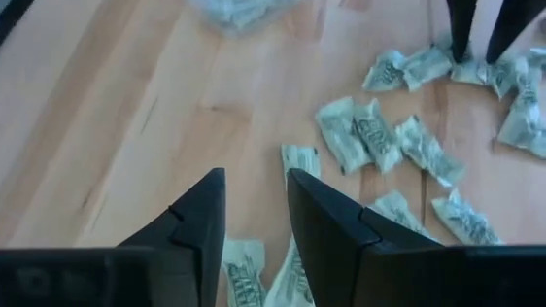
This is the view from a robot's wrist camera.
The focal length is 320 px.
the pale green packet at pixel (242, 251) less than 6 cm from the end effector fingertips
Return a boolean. false
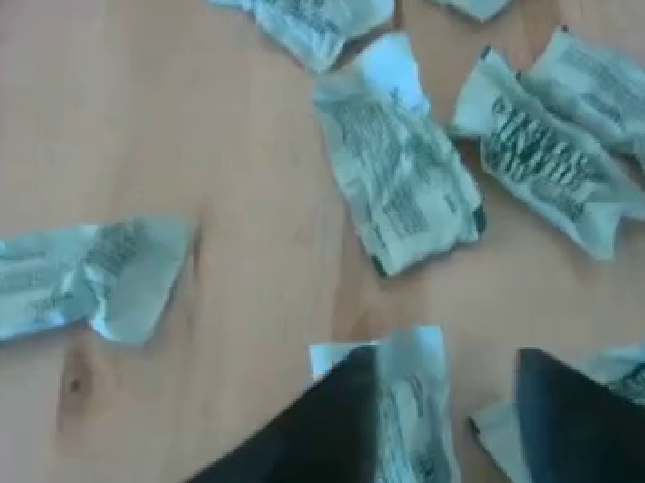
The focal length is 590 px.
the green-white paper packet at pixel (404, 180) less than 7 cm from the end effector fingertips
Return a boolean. true
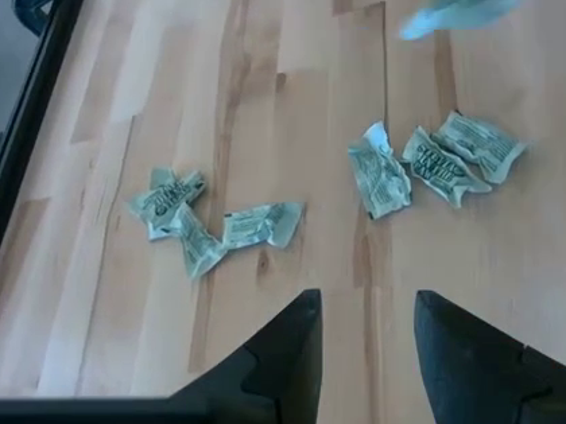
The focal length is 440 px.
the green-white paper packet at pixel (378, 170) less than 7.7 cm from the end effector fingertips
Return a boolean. false
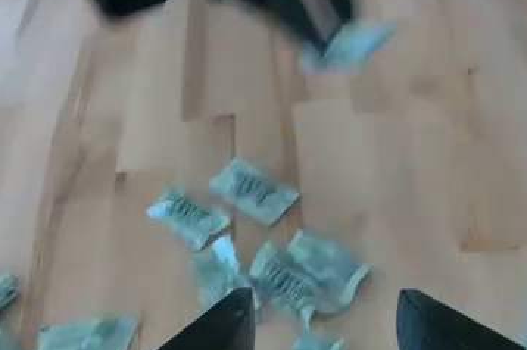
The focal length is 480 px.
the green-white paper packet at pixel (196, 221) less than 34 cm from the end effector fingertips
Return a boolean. true
